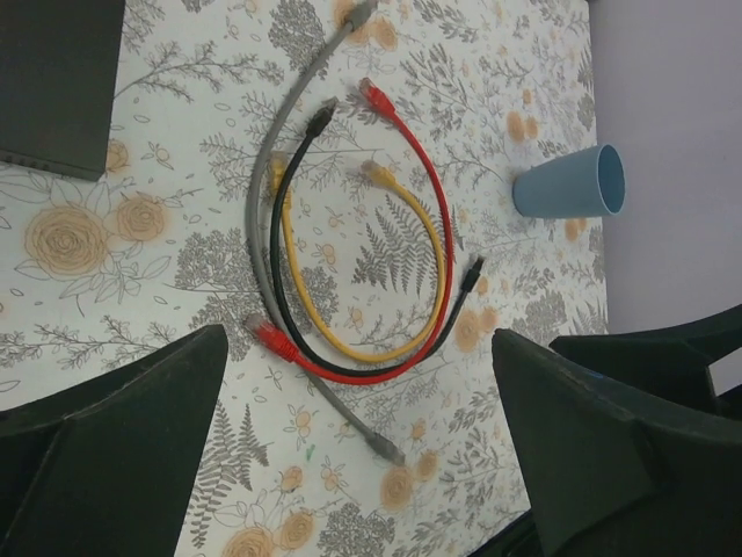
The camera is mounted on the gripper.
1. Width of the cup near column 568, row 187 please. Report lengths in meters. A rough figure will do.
about 0.07 m
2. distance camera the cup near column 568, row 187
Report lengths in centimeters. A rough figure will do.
about 49 cm
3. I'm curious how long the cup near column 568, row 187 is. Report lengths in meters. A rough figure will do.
about 0.12 m
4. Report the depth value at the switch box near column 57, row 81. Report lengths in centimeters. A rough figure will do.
about 23 cm
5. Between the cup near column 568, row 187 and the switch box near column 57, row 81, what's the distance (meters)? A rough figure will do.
about 0.46 m
